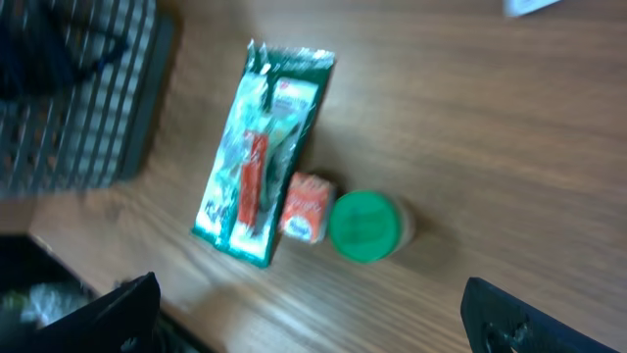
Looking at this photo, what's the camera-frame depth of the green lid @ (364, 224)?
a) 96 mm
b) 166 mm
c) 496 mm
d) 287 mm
d) 287 mm
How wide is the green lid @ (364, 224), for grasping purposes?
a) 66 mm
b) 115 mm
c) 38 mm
a) 66 mm
